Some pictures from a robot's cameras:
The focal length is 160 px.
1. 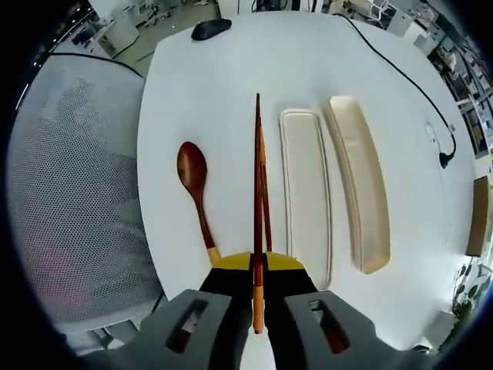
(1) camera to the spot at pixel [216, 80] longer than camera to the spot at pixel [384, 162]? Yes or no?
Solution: yes
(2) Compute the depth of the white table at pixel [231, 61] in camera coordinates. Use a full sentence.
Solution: The image puts the white table at pixel [231, 61] at a depth of 0.233m.
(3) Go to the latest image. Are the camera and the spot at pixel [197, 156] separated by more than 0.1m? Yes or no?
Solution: yes
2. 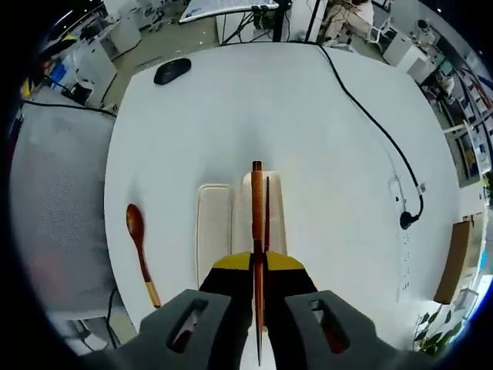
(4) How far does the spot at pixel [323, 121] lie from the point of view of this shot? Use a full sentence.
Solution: The distance between the camera and the spot at pixel [323, 121] comes out to 0.274m.
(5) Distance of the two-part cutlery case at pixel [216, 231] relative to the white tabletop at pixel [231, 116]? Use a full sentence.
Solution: Going straight from the white tabletop at pixel [231, 116] to the two-part cutlery case at pixel [216, 231] covers 0.194m.
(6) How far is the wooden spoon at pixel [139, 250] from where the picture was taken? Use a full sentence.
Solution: The image puts the wooden spoon at pixel [139, 250] at a depth of 0.199m.
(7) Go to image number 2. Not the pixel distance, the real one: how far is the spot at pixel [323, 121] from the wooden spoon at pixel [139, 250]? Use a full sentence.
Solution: The distance separating the spot at pixel [323, 121] and the wooden spoon at pixel [139, 250] is roughly 0.396m.
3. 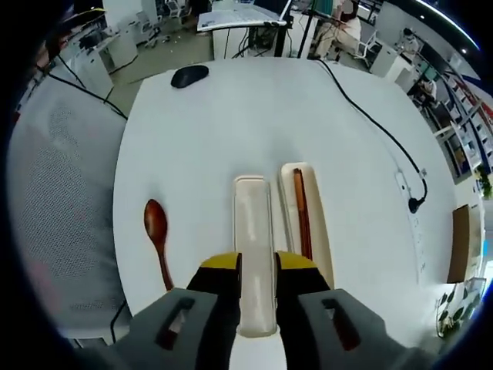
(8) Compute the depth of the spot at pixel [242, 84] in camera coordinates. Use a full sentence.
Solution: The image puts the spot at pixel [242, 84] at a depth of 0.332m.
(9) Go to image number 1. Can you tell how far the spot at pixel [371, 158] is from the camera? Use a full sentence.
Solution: The distance between the camera and the spot at pixel [371, 158] comes out to 0.175m.
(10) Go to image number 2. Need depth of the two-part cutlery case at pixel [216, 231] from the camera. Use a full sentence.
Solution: The range from the camera to the two-part cutlery case at pixel [216, 231] is 0.220m.
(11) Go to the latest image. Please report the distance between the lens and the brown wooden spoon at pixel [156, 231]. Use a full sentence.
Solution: Along the camera's viewing axis, the brown wooden spoon at pixel [156, 231] is 0.189m out.
